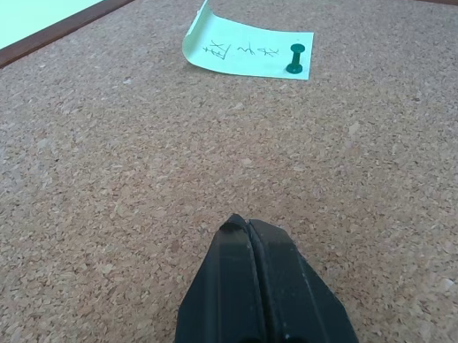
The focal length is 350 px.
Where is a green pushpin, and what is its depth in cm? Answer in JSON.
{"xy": [295, 60], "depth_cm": 16.7}
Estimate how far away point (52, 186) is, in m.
0.128
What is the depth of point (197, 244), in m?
0.108
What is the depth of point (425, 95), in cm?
14.9
